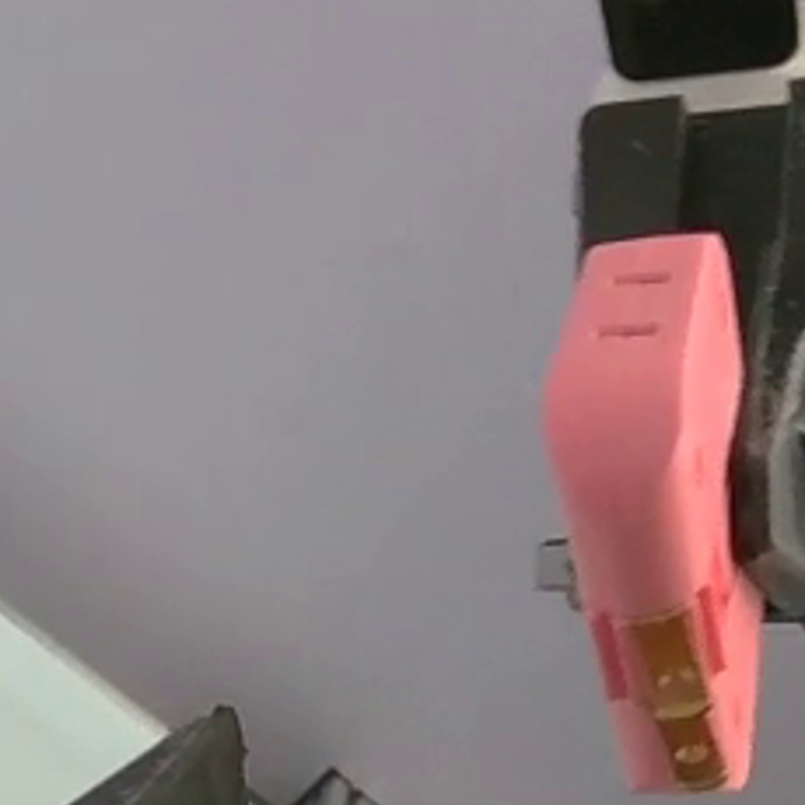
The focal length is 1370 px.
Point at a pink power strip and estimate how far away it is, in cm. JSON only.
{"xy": [645, 383], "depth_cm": 15.3}
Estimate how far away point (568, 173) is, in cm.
67.6
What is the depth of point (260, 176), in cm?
66.9
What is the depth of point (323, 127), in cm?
66.2
